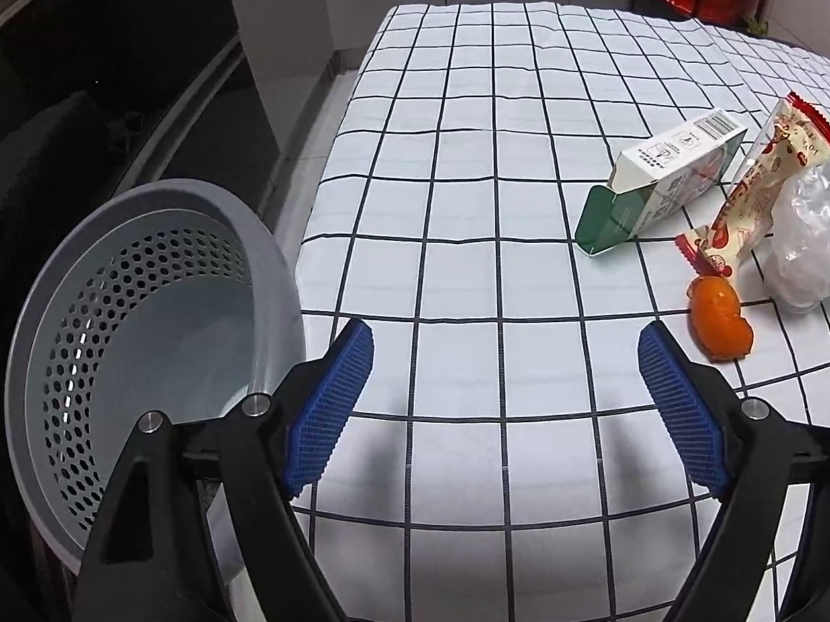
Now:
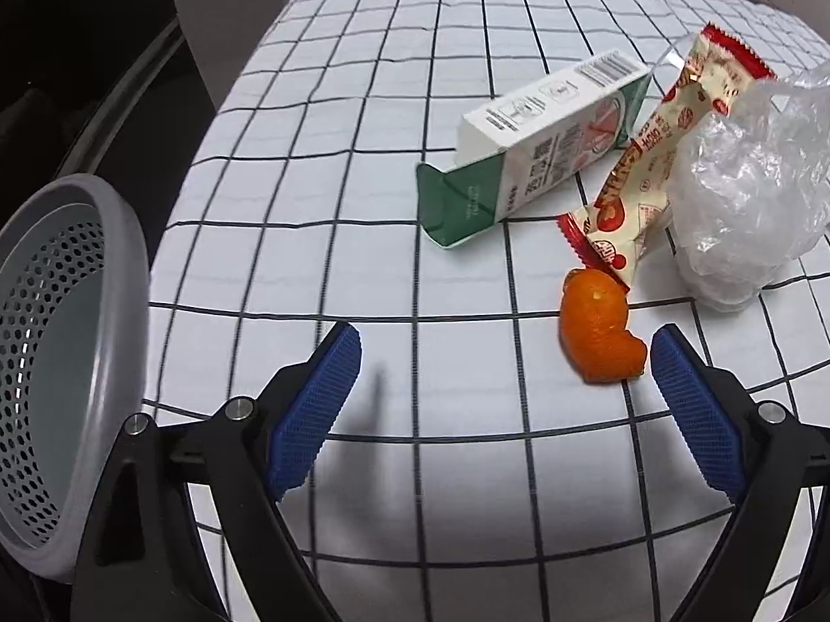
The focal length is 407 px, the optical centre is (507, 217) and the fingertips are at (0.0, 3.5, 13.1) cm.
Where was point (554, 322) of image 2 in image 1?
[685, 317]
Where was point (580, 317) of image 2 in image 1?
[712, 313]
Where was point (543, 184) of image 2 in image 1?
[664, 211]
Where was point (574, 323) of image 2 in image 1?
[706, 318]
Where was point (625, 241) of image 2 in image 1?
[731, 255]
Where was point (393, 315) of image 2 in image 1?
[563, 315]
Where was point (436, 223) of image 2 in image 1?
[590, 240]
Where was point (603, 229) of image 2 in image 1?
[715, 246]
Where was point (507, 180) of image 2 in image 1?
[648, 207]
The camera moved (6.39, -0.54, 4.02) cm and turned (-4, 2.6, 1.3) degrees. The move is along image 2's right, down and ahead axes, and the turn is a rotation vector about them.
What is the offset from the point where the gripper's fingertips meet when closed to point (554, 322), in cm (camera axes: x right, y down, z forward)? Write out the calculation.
Same point in image 1: (685, 317)
Lens distortion: too large to triangulate
Estimated depth ≈ 15.6 cm
Right of the camera = (x - centre x) · depth / focal length = (554 - 507) · 15.6 / 407 = 1.8 cm
Down from the camera = (y - centre y) · depth / focal length = (322 - 217) · 15.6 / 407 = 4.0 cm
From the fingertips = (right, down, depth) - fingertips = (1.8, 4.0, 15.6) - (0.0, 3.5, 13.1) = (1.8, 0.5, 2.5) cm
Between the fingers? no
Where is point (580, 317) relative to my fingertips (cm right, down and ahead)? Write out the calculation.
Same point in image 1: (712, 313)
Lens distortion: too large to triangulate
Estimated depth ≈ 13.8 cm
Right of the camera ≈ 2.6 cm
Down from the camera ≈ 3.5 cm
From the fingertips = (right, down, depth) - fingertips = (2.6, 3.5, 13.8) - (0.0, 3.5, 13.1) = (2.6, 0.0, 0.7) cm
Between the fingers? maybe
